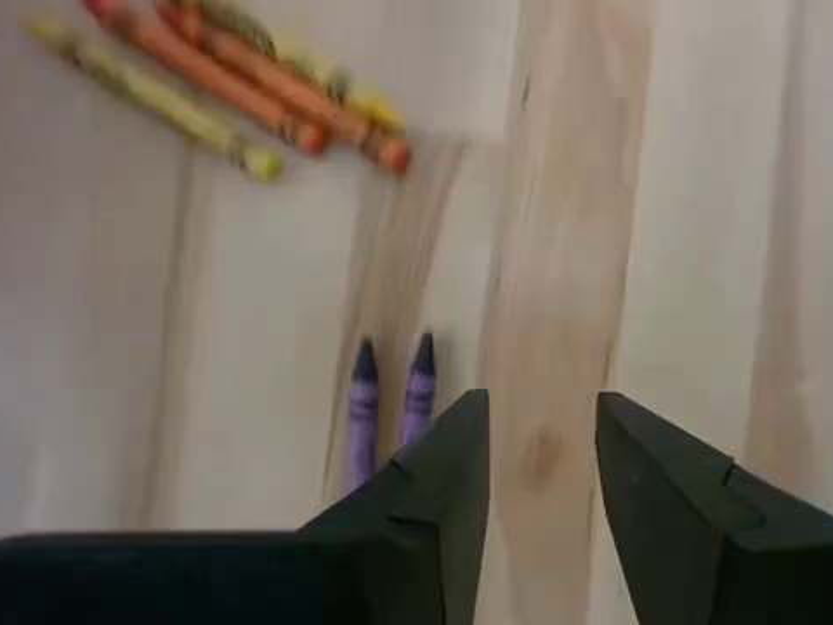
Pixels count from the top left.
> Given the gripper's current pointing direction, how far ahead of the fingertips is the orange crayon near <148, 35>? A rough figure will do.
about 9 centimeters
> How far forward along the approach axis does the purple crayon near <422, 372> sit relative to the gripper's fingertips? A rough figure will do.
about 6 centimeters
> right of the claw: the orange crayon near <148, 35>?
no
> Going by the picture from the wrist, should the gripper shift up or shift down to point at the orange crayon near <148, 35>?
up
